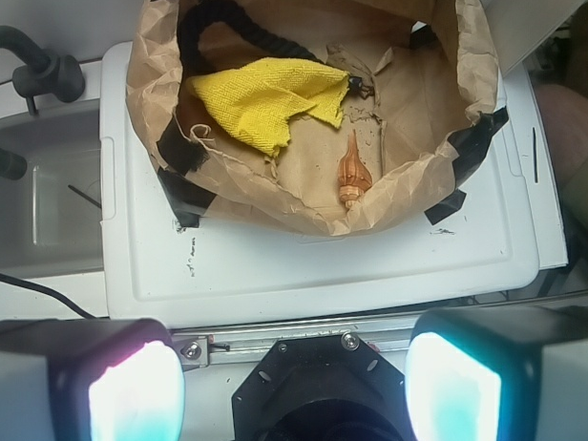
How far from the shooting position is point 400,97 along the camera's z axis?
308 millimetres

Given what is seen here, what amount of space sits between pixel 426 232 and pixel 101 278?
32.3 cm

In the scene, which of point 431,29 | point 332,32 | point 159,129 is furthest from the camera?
point 332,32

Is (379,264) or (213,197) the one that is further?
(379,264)

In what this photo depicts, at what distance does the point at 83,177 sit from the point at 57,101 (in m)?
0.10

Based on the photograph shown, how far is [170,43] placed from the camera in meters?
0.20

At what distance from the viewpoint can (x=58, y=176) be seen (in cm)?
38.5

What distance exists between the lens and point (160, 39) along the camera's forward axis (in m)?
0.20

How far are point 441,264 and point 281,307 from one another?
0.510ft

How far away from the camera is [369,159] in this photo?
30.7 cm

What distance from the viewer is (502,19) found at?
11.30 inches

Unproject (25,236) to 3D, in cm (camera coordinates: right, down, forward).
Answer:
(-33.8, 1.9, 36.2)

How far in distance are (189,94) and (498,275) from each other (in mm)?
332

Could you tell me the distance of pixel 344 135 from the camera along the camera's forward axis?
30.9 centimetres

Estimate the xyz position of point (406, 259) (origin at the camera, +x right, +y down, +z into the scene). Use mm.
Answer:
(105, 36, 296)

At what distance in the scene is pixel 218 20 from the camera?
255mm

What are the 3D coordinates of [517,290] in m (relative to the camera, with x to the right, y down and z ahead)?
(0.219, 0.068, 0.300)

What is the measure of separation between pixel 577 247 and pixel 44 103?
60.4cm

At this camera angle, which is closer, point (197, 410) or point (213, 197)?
point (213, 197)

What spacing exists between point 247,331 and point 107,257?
151 millimetres

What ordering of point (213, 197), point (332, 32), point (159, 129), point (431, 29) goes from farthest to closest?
point (332, 32)
point (431, 29)
point (213, 197)
point (159, 129)

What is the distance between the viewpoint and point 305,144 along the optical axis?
0.31 metres

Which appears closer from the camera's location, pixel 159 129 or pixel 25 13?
pixel 159 129
